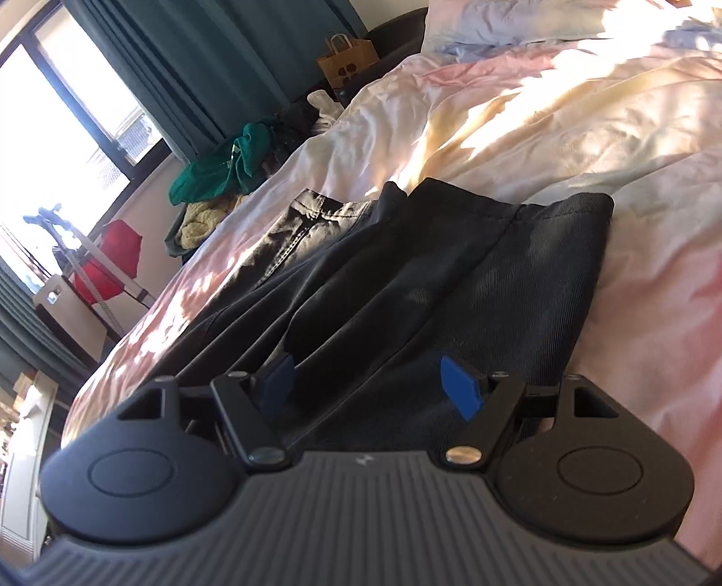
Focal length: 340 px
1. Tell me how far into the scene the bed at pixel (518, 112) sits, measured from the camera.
Its depth is about 38.6 centimetres.
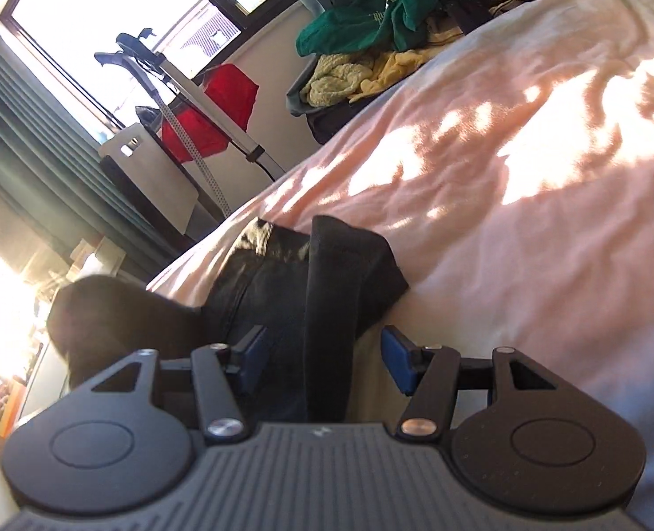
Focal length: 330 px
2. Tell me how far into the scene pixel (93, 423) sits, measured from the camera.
Its depth is about 4.9 centimetres.
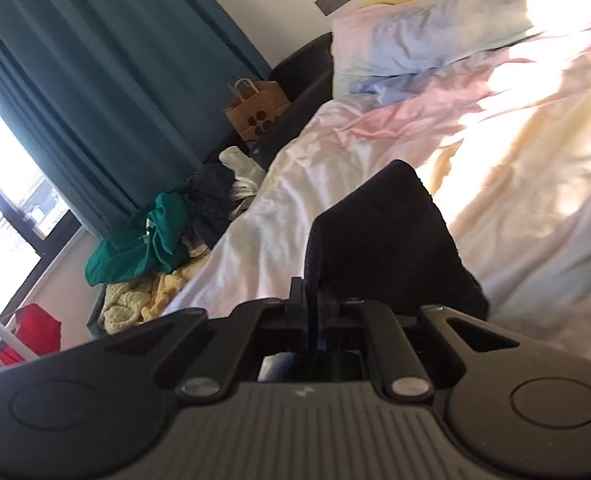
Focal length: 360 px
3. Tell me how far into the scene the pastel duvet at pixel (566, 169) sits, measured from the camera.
Its depth is about 27.2 centimetres.
